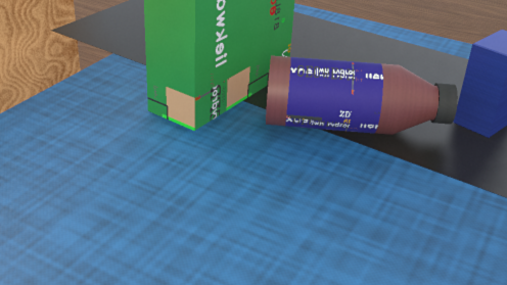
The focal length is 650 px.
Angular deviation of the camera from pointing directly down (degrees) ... 58
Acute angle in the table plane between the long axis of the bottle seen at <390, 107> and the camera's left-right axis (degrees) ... 4
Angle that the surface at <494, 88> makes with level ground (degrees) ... 90
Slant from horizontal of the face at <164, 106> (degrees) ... 90
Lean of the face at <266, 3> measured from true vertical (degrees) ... 0
